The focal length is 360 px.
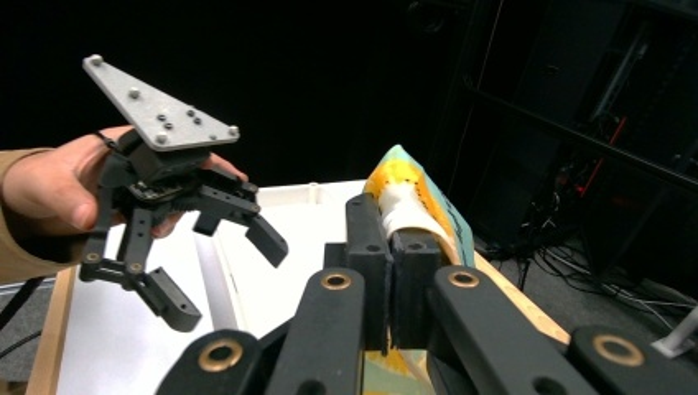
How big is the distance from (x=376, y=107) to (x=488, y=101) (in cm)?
42.8

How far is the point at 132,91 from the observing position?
21.0cm

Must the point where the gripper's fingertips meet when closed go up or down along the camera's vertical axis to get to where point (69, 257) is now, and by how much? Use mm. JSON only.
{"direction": "down", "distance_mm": 44}

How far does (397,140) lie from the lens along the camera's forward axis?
1.588 meters

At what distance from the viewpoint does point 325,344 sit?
0.175 ft

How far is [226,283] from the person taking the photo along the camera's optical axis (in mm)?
438

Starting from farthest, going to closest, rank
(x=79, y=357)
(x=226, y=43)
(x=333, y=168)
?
1. (x=333, y=168)
2. (x=226, y=43)
3. (x=79, y=357)

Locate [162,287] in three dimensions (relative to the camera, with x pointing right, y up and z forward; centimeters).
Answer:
(-10.8, -5.2, 20.6)

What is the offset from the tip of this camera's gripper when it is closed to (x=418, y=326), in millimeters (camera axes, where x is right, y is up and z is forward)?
(7, -22, -33)

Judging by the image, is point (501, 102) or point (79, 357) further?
point (501, 102)

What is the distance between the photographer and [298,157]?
1.425 metres

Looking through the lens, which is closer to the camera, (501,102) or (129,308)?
(129,308)

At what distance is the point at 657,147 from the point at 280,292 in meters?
1.629

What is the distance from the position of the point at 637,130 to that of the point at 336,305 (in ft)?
6.682

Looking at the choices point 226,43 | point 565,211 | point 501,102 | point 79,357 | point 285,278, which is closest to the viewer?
point 79,357

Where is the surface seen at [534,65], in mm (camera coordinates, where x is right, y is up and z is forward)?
(697, 497, 1335)

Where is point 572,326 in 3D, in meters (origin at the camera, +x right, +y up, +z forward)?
(0.897, -0.520, 1.425)

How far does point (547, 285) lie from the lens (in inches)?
63.99

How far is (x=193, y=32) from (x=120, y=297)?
90.0 centimetres

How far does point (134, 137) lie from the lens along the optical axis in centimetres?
22.6

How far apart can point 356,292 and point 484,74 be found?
1507 millimetres

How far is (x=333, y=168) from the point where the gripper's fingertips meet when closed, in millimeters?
1423

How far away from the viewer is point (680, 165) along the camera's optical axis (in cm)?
119.7

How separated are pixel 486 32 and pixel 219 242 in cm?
127.7

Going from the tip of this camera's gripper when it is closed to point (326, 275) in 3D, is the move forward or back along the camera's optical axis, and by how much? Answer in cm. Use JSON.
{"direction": "back", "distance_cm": 4.0}

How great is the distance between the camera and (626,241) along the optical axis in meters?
1.373
